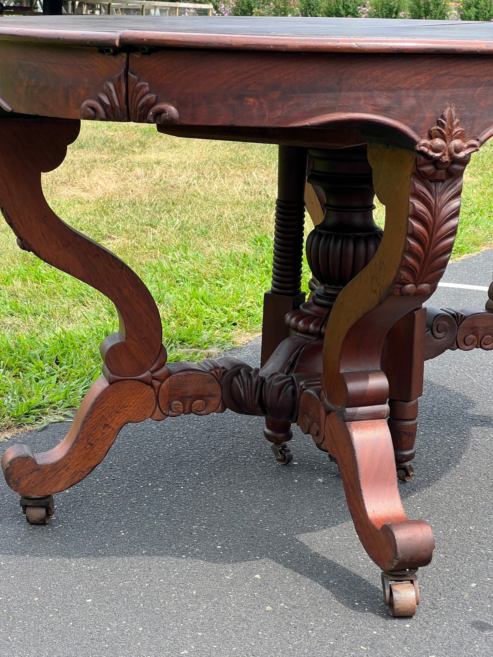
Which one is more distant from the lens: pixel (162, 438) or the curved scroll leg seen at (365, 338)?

pixel (162, 438)

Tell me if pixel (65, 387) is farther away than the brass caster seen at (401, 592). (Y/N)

Y

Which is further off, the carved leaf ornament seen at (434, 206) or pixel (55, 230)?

pixel (55, 230)

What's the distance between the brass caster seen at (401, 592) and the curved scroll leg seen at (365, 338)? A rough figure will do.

0.3 m

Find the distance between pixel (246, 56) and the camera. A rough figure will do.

1.3 m

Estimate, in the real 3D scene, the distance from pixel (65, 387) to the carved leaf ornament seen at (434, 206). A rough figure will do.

1.0 m

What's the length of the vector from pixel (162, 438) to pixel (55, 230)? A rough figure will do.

0.5 m

